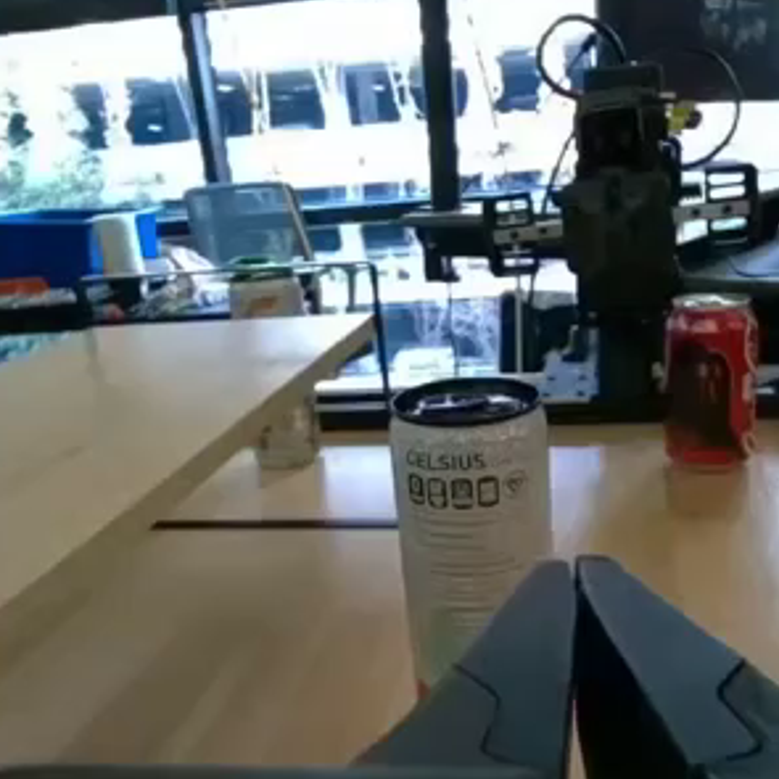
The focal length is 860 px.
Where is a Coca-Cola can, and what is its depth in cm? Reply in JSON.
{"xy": [711, 320], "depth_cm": 59.1}
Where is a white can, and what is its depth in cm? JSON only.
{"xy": [265, 291], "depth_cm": 66.2}
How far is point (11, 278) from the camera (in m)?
2.448
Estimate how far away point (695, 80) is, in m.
1.111
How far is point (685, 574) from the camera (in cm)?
48.6
